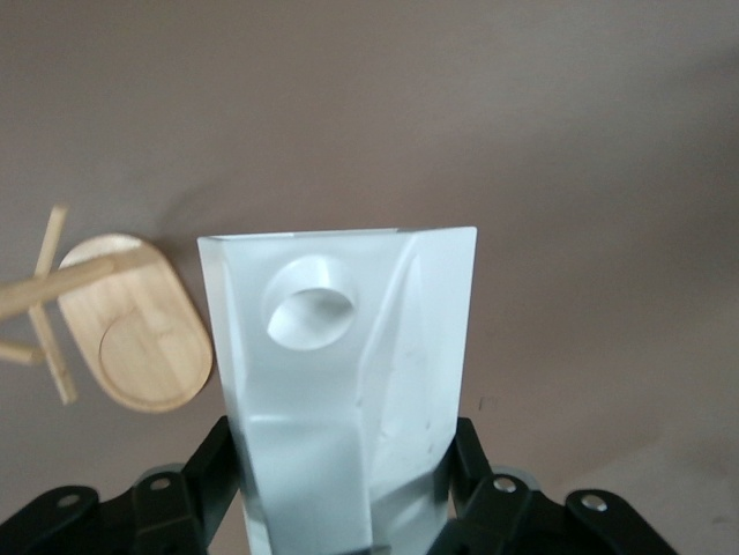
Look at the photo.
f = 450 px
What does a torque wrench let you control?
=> How tightly a fastener is turned
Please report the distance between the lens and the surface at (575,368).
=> From the lens, the surface at (575,368) is about 24.2 inches away.
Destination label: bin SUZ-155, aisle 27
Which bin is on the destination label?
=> The label says bin SUZ-155.
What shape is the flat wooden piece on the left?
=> It is a rounded oval.
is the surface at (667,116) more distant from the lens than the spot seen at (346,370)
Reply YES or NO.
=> YES
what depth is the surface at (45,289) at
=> From where the picture was taken, the surface at (45,289) is about 14.7 inches away.
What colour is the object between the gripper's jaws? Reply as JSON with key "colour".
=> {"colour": "white"}
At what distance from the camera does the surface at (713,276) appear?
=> The estimated depth of the surface at (713,276) from the camera is 24.0 inches.
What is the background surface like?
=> A plain, smooth, brownish-grey surface
